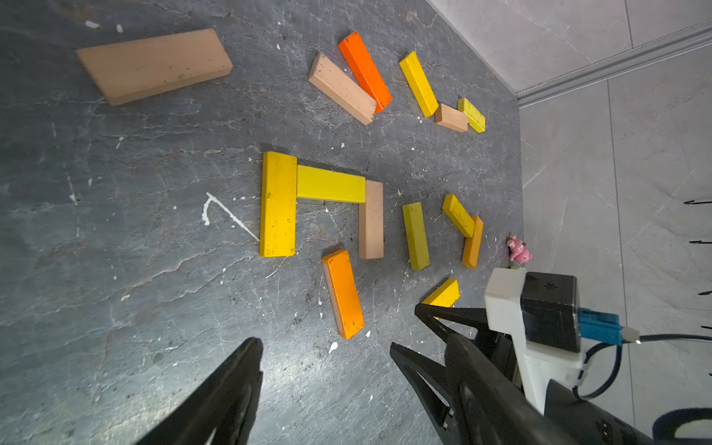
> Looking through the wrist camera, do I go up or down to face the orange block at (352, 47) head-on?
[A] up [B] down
A
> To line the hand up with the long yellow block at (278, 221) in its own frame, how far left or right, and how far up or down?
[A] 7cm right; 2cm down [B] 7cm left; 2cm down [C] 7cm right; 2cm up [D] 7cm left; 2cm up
B
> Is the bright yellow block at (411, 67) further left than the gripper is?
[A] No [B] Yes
A
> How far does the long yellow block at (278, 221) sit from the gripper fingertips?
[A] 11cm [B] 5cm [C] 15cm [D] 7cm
C
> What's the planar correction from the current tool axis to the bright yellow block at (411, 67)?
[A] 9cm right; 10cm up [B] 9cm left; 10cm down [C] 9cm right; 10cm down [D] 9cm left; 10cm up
A
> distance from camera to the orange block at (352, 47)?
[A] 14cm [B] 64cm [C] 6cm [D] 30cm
D
